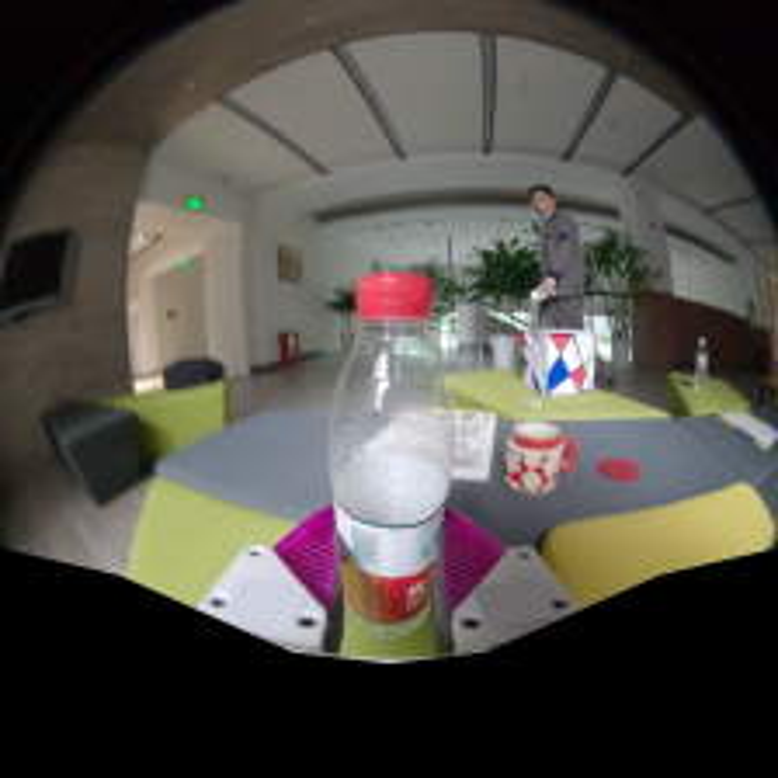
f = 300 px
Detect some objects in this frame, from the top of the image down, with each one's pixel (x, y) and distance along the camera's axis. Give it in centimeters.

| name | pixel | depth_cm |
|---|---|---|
| framed wall picture | [290, 262] | 519.6 |
| green potted plant | [616, 265] | 295.5 |
| green potted plant | [345, 296] | 643.1 |
| red fire extinguisher box | [286, 342] | 511.7 |
| black stool | [196, 369] | 143.6 |
| yellow chair | [505, 394] | 97.5 |
| yellow chair | [168, 418] | 128.7 |
| red and white mug | [536, 453] | 38.8 |
| red round coaster | [623, 470] | 40.4 |

